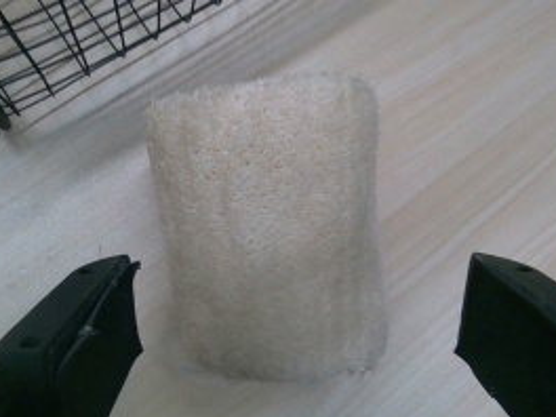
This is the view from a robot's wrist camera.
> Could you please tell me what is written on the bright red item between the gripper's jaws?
That item is pale beige, not red, and no writing is visible on it.
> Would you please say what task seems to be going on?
The gripper seems to be lined up to pick up the rough-textured item, though it isn't clear what will be done with it.
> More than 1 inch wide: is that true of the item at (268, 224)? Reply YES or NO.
YES.
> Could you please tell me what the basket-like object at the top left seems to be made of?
Black wire, probably metal.
